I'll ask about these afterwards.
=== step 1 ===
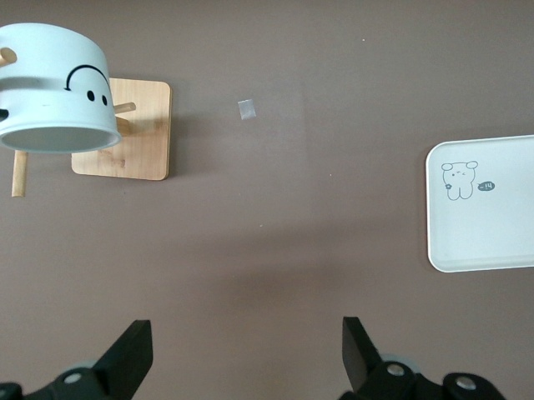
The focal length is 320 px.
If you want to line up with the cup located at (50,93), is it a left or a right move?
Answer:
From what I can see, left.
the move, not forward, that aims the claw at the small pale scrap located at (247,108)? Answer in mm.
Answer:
About 27 millimetres left and 185 millimetres up.
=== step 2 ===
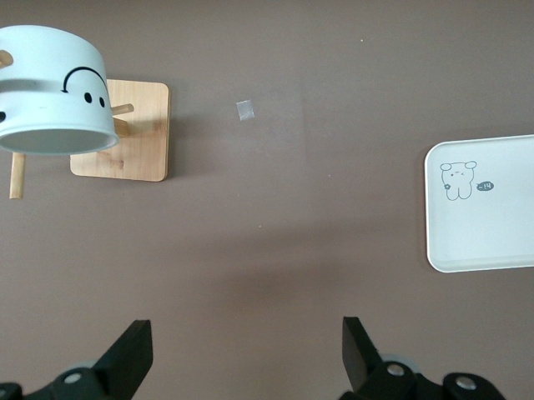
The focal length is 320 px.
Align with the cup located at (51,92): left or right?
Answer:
That's left.
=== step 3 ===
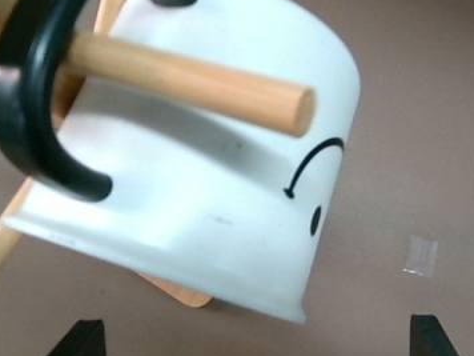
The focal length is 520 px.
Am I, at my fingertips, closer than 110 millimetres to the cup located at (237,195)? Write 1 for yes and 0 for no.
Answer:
1
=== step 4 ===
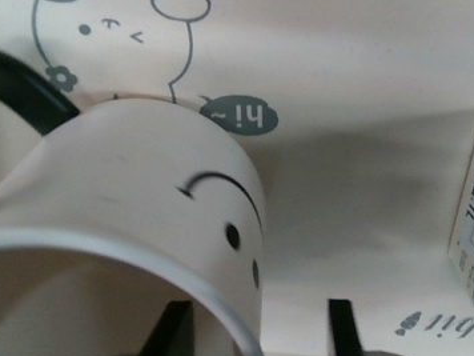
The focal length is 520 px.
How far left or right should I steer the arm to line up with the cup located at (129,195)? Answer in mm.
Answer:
Probably 25 millimetres left.
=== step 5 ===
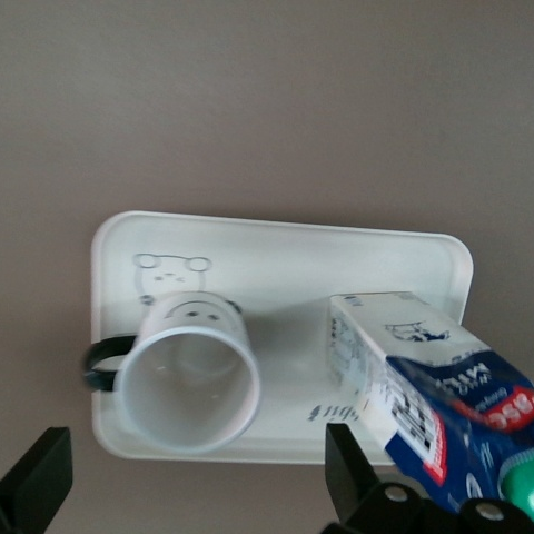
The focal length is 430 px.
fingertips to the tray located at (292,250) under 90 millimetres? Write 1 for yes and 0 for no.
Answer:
0
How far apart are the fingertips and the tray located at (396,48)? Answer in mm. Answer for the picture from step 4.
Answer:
Approximately 103 millimetres.
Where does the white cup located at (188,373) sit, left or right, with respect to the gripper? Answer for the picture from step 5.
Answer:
Left, as far as I can tell.
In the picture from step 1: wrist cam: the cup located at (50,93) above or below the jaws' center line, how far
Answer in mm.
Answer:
Approximately 141 millimetres up.
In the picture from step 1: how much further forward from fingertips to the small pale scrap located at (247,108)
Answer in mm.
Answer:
It's 382 millimetres.
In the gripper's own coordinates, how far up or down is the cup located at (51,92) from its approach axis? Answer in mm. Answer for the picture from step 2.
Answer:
The cup located at (51,92) is 142 millimetres up.
